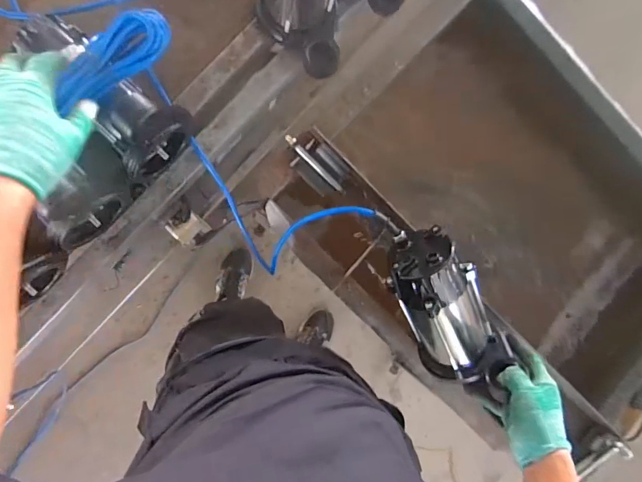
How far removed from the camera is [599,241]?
870 mm

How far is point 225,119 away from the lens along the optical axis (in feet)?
2.092

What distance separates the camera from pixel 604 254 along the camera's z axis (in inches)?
34.19

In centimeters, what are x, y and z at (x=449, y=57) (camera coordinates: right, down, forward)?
(30.1, -43.5, 99.8)

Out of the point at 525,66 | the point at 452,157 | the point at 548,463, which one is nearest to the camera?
the point at 548,463

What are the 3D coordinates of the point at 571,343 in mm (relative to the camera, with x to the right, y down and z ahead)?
(529, 217, 906)

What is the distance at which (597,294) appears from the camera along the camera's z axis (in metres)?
0.879

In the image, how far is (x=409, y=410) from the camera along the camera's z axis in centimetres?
148.5

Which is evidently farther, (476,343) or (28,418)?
(28,418)

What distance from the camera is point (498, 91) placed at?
0.953m

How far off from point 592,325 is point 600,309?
0.125ft

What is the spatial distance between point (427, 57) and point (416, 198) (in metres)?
0.386

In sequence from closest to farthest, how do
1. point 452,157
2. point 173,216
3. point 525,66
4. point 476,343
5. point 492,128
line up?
point 476,343, point 173,216, point 525,66, point 492,128, point 452,157

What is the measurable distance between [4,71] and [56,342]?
1.135 m

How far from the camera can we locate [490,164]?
1.056 metres

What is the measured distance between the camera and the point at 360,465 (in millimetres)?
330

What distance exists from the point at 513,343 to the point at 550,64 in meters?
0.550

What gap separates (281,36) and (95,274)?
105.2cm

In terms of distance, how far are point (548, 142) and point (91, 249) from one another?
0.912m

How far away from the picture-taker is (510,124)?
96.8 cm

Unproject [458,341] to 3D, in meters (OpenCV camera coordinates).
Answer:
(0.190, 0.140, 0.586)

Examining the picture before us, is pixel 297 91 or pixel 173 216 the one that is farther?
pixel 297 91

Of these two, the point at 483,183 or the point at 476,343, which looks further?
the point at 483,183
